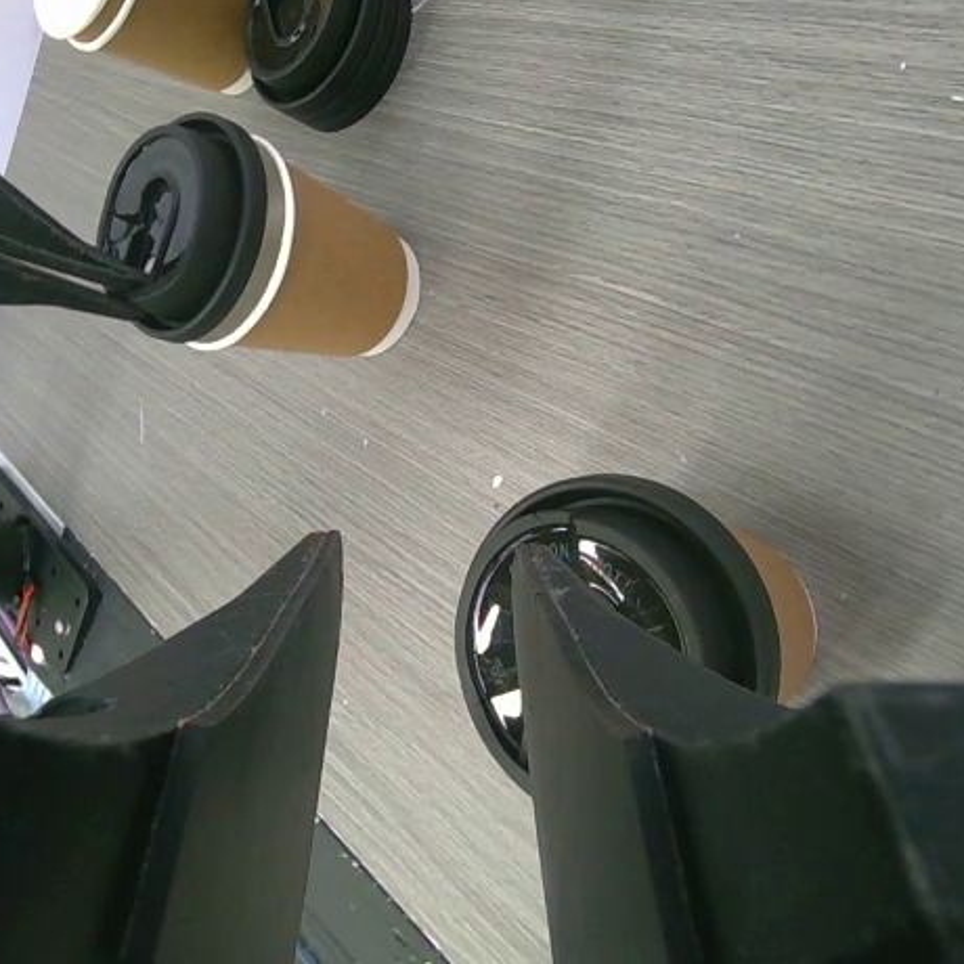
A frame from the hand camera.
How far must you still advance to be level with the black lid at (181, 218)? Something like 17.1 cm.
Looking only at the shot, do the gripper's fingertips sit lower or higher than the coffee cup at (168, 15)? In the shot, the gripper's fingertips appear lower than the coffee cup at (168, 15).
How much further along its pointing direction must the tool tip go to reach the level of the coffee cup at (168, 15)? Looks like 35.9 cm.
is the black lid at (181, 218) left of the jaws yes
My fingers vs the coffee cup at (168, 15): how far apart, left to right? 13.7 cm left, roughly.
